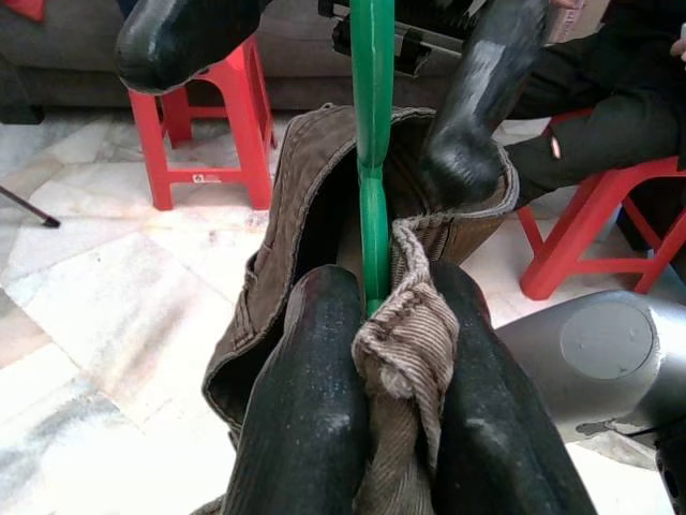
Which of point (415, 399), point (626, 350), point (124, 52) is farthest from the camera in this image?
point (626, 350)

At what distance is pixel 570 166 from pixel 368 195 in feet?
2.630

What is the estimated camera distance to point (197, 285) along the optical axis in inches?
41.67

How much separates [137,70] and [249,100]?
3.283 feet

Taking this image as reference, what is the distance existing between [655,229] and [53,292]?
1.469m

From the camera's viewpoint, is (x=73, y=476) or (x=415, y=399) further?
(x=73, y=476)

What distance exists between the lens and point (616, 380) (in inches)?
9.75

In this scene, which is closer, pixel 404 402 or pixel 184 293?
pixel 404 402

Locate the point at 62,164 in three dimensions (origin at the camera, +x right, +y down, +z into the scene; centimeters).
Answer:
(-86.3, -28.6, 128.9)

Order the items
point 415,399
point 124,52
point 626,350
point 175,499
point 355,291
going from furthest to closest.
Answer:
1. point 175,499
2. point 626,350
3. point 124,52
4. point 355,291
5. point 415,399

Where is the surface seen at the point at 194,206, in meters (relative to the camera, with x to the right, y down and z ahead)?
(-0.439, -0.150, 1.231)

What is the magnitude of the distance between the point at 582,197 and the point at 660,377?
0.739 meters

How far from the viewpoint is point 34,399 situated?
0.852 meters

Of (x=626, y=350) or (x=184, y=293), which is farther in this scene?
(x=184, y=293)

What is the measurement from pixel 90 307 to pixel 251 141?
1.823 ft

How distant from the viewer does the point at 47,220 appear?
1.111 meters

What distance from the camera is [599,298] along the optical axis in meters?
0.275

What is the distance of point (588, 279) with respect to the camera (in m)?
1.132

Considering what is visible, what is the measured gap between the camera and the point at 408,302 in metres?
0.063

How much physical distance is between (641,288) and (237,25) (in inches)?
48.67

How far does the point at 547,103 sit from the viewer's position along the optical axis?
89.6 cm

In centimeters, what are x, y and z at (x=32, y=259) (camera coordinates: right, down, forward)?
(-78.6, 0.0, 106.3)

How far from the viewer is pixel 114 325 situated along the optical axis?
0.969 m
